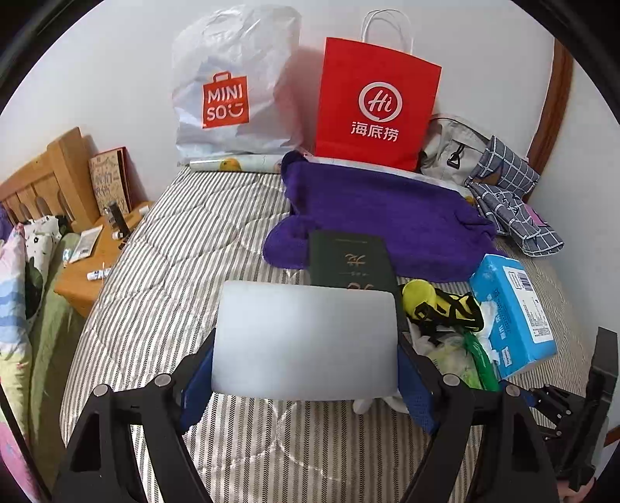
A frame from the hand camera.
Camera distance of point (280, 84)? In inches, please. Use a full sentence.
The estimated depth of point (280, 84) from the camera is 12.1in.

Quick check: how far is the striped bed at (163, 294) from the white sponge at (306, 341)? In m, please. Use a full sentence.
The real-world distance between the striped bed at (163, 294) and the white sponge at (306, 341) is approximately 0.217m.

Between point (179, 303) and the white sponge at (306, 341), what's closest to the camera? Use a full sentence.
Of point (179, 303) and the white sponge at (306, 341), the shallower in depth is the white sponge at (306, 341).

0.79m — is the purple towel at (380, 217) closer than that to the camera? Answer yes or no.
yes

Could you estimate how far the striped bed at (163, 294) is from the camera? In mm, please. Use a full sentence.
In camera coordinates, the striped bed at (163, 294) has a depth of 236mm.

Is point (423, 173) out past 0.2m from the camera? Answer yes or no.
yes

